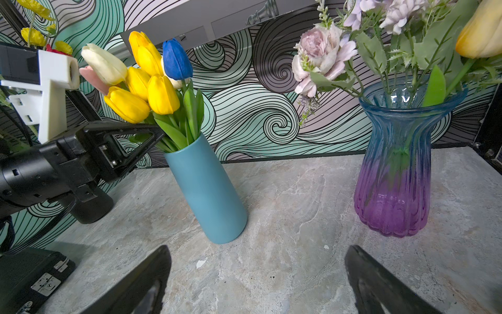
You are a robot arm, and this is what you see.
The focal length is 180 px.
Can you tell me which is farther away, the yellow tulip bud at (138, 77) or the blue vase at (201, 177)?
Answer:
It would be the blue vase.
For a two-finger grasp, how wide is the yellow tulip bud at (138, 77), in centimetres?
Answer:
About 2.7 cm across.
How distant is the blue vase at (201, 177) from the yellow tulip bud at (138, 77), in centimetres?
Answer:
Roughly 15.0 cm.
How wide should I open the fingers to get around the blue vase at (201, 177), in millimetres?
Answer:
84 mm or so.
